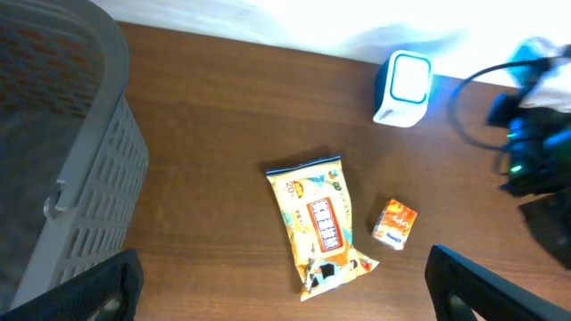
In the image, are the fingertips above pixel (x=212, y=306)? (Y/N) Y.
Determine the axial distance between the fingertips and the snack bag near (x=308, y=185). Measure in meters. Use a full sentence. To be level with the snack bag near (x=308, y=185), the gripper must still advance 0.358 m.
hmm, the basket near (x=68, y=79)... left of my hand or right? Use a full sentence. Relative to the end effector, the basket near (x=68, y=79) falls on the left.
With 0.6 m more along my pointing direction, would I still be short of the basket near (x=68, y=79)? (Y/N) N
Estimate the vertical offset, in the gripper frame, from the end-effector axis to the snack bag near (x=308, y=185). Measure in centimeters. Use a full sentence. For the arm to point straight at the snack bag near (x=308, y=185), its up/down shift in gripper coordinates is 18.5 cm down.
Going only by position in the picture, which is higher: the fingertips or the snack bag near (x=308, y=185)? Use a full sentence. The snack bag near (x=308, y=185) is higher in the picture.
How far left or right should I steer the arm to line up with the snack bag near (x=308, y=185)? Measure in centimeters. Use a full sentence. Laterally, the snack bag near (x=308, y=185) lies away from the gripper tips by 3.6 cm right.
